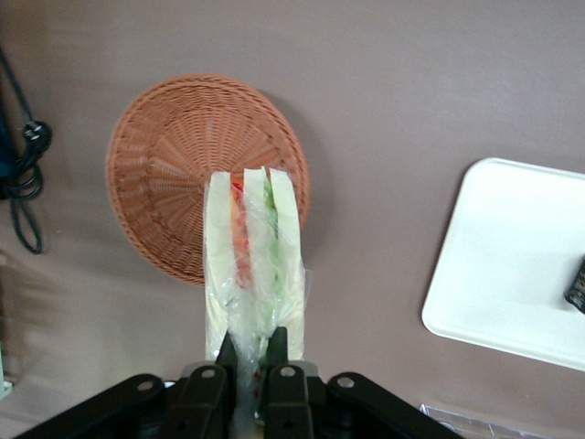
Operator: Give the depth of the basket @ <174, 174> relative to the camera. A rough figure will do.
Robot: 53 centimetres
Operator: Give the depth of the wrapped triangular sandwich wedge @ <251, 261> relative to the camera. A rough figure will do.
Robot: 17 centimetres
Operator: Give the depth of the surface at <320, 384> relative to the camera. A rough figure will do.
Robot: 11 centimetres
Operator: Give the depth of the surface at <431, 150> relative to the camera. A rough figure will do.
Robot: 47 centimetres
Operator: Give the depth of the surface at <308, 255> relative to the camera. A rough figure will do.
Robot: 54 centimetres
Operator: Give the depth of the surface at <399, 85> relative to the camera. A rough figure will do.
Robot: 46 centimetres
